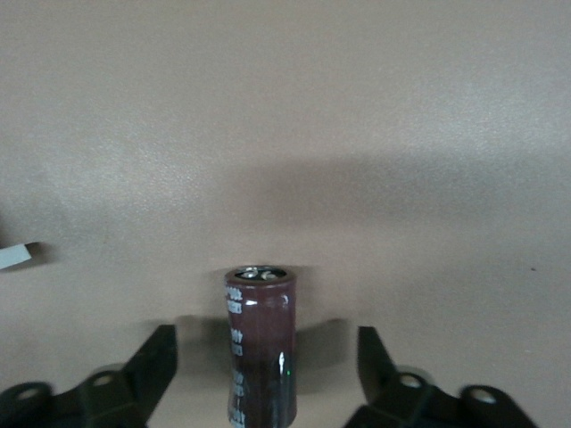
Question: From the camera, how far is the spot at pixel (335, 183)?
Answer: Approximately 15.2 cm.

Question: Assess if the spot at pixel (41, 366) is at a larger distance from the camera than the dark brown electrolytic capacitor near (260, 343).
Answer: Yes.

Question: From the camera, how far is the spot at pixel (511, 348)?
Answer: Around 16.2 cm.

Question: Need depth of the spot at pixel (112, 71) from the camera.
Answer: 14.6 cm, roughly.

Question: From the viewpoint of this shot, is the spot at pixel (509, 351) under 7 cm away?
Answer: No.

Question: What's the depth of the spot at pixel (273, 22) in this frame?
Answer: Roughly 14.5 cm.

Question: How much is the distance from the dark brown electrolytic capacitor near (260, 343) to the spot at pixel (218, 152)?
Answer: My estimate is 8.1 cm.

